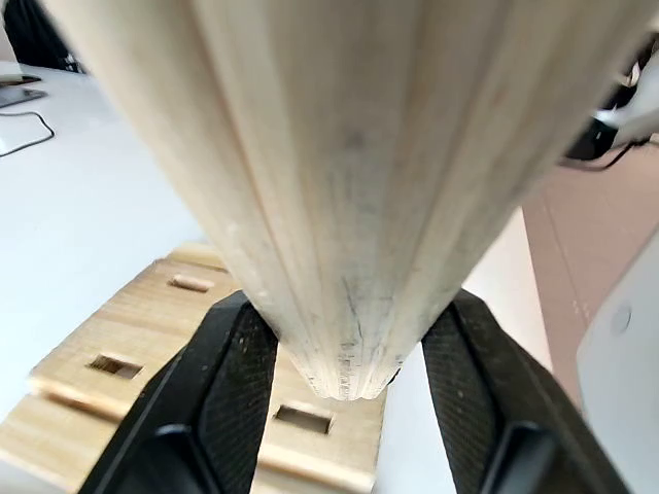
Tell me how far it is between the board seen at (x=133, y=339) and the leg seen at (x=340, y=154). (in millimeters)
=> 254 mm
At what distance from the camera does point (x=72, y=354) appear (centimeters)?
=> 21.3 cm
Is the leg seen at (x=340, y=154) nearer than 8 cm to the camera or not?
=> yes
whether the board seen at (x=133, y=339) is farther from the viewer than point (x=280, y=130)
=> yes
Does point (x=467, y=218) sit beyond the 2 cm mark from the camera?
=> yes
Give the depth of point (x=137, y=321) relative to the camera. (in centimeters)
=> 24.1 cm
